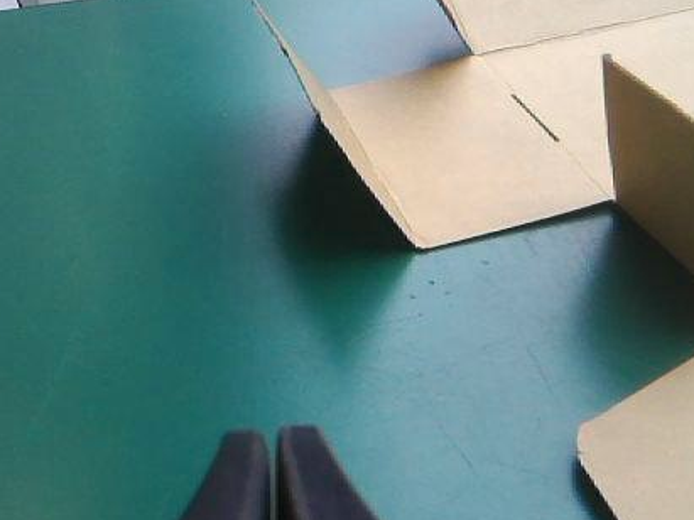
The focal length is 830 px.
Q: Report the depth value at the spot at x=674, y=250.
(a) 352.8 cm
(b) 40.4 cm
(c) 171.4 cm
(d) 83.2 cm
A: b
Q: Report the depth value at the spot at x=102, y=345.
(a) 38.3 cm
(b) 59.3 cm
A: a
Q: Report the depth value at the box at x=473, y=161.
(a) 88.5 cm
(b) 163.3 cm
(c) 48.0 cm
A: c
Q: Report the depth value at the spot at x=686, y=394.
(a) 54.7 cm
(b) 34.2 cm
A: b
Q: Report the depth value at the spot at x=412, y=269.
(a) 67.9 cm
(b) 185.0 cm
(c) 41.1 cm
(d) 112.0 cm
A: c
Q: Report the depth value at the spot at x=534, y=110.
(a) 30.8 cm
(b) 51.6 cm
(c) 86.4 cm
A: b
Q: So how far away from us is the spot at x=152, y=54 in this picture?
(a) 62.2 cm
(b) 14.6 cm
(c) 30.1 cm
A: a
